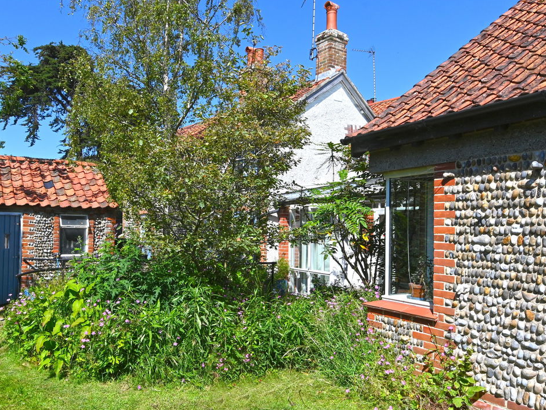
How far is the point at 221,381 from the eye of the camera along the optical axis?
5912mm

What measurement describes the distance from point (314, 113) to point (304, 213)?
3.82 meters

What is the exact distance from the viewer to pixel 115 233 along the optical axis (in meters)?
14.3

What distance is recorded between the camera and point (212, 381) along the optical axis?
5.88 metres

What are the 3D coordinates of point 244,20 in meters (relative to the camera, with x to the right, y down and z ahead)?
(-0.83, -5.04, 13.62)

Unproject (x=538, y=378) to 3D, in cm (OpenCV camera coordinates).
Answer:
(247, 163, 493)

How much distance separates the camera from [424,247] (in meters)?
8.06

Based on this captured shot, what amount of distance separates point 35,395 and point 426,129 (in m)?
5.40

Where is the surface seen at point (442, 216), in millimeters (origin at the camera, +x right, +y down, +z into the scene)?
(1899, 142, 5895)

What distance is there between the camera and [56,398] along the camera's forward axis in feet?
17.0

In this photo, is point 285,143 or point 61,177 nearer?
point 285,143

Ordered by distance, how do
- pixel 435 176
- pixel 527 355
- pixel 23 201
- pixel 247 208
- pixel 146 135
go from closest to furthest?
1. pixel 527 355
2. pixel 435 176
3. pixel 247 208
4. pixel 146 135
5. pixel 23 201

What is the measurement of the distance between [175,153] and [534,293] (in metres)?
4.64

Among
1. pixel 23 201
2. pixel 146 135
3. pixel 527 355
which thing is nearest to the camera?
pixel 527 355

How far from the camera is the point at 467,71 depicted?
648 cm

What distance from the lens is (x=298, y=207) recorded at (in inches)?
469

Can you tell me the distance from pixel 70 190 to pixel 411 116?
35.1 feet

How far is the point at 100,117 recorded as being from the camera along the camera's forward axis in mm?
12214

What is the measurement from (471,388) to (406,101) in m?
3.57

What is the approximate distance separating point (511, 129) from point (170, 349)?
4.49 meters

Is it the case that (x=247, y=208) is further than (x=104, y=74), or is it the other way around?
(x=104, y=74)

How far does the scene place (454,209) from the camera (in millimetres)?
5770

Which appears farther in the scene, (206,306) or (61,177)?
(61,177)
